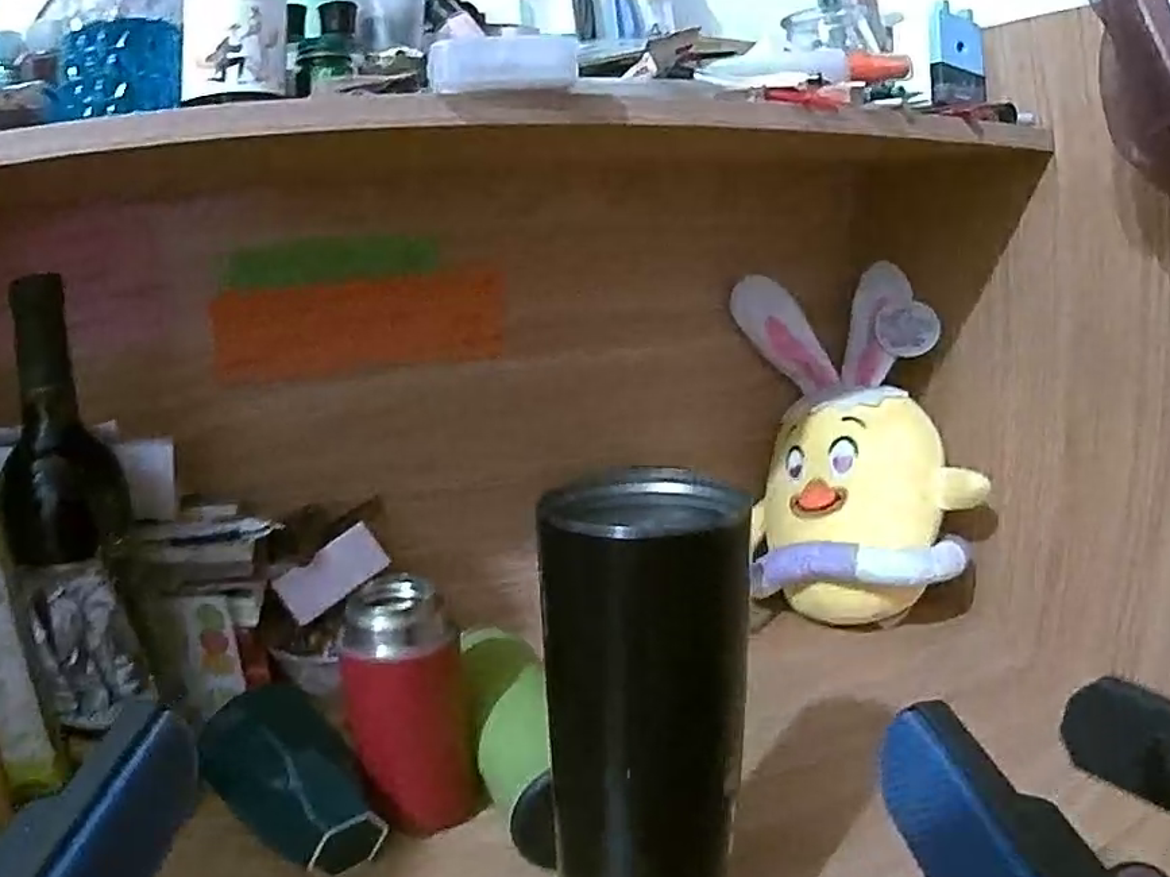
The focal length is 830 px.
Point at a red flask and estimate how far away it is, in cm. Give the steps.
Location: (401, 671)
Endpoints: (346, 714), (463, 695)
Span in the image = √((463 − 346)² + (714 − 695)²) = 119 px
Physical span ≈ 5.8 cm
Distance = focal length × physical span ÷ span in the image = 830 × 5.8 ÷ 119 = 40.5 cm
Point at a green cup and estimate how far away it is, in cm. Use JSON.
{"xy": [506, 695], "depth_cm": 42.6}
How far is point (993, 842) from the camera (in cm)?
7.5
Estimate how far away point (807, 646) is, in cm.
58.3
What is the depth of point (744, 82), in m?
0.390
